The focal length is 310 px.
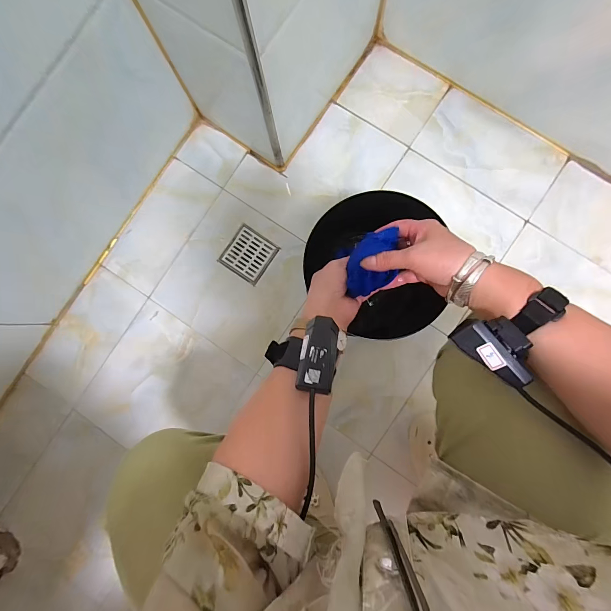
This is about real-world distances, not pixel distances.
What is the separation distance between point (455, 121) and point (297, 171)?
0.375 metres

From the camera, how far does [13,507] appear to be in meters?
0.698

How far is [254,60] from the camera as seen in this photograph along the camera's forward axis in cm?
42.5

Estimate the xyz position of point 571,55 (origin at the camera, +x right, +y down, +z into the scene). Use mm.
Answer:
(481, -453, 566)

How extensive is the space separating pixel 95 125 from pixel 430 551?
701 mm

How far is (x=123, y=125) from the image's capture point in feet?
1.872

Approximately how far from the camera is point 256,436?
273 mm

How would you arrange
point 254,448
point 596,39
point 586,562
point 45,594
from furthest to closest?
point 45,594 → point 596,39 → point 254,448 → point 586,562

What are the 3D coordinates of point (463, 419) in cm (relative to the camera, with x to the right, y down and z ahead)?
(17.8, 12.9, 35.4)

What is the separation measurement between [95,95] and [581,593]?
744mm

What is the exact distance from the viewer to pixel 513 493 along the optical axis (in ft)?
1.068

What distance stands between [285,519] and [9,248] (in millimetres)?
638

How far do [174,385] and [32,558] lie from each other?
1.612 ft

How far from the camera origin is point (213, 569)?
0.683 ft

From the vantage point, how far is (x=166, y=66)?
0.576 m

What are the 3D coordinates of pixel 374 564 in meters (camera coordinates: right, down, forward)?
(0.041, 0.155, 0.187)

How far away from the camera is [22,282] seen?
1.993 ft

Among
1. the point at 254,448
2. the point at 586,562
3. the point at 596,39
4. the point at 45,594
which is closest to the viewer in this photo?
the point at 586,562

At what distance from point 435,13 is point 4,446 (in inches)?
52.14

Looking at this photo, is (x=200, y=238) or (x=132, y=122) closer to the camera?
(x=132, y=122)

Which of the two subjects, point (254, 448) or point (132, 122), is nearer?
point (254, 448)

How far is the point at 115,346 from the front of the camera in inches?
28.10
